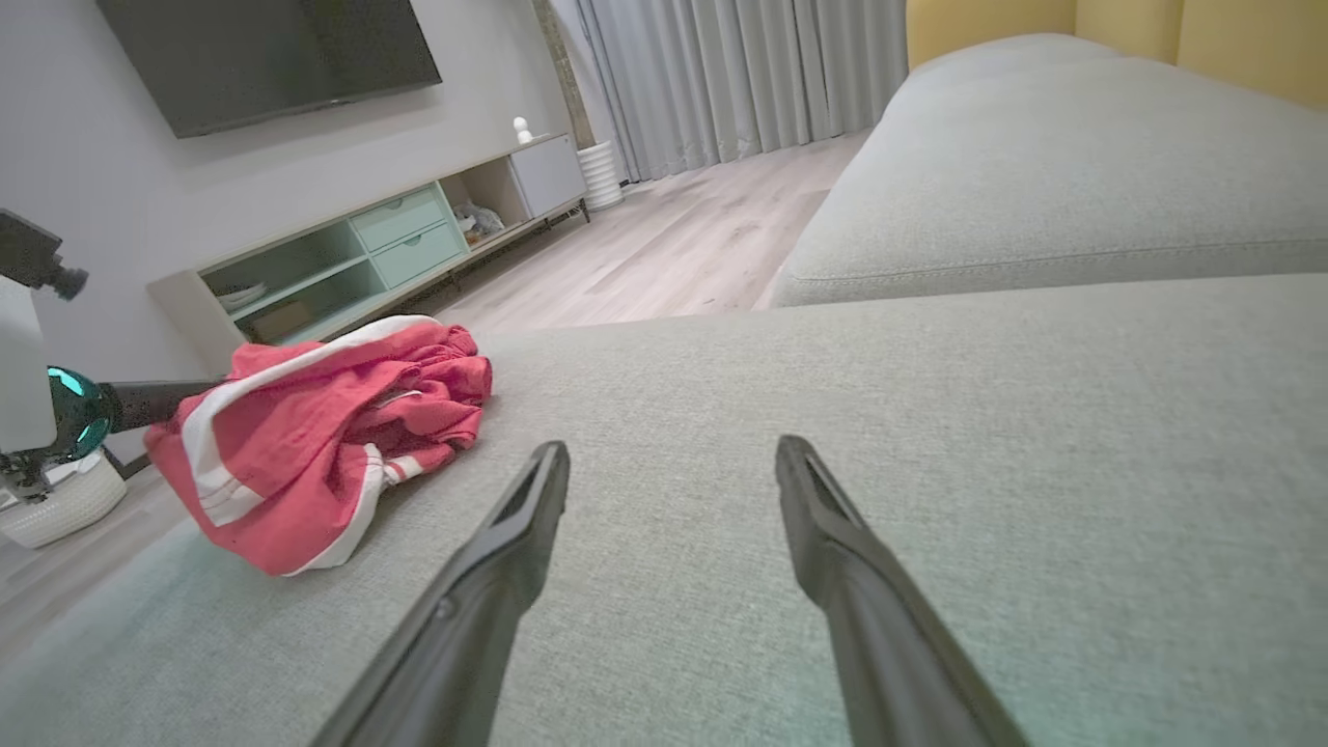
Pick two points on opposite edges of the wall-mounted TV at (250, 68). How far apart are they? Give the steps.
True size ~ 117.5 cm
Endpoints: (136, 68), (436, 68)
Size in the image = 436 - 136 = 300 px
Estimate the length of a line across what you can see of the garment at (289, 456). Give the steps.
True size ~ 18.9 cm
Endpoints: (206, 532), (438, 322)
Size in the image = sqrt((438 - 206)**2 + (532 - 322)**2) = 313 px
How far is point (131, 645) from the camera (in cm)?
26.4
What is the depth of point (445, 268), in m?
2.188
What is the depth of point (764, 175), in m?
2.724
